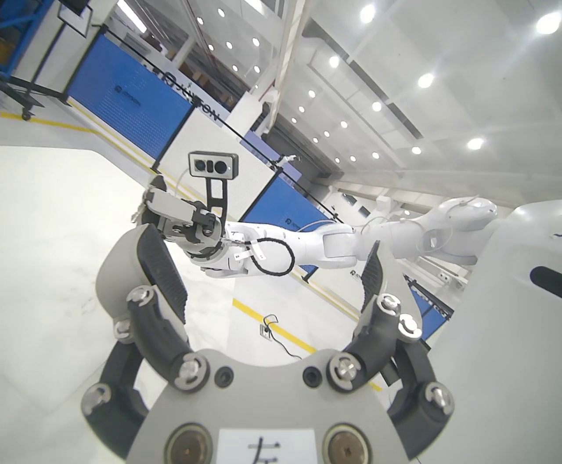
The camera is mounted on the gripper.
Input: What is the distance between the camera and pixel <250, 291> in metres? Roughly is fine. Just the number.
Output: 2.1
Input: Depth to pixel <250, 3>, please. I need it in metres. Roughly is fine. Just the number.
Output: 4.0
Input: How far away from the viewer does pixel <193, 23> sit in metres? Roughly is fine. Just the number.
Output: 5.1
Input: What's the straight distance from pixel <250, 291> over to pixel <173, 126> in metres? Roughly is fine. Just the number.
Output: 2.4
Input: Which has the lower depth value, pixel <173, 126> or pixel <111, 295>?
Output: pixel <111, 295>
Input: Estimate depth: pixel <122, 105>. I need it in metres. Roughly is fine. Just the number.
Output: 2.6
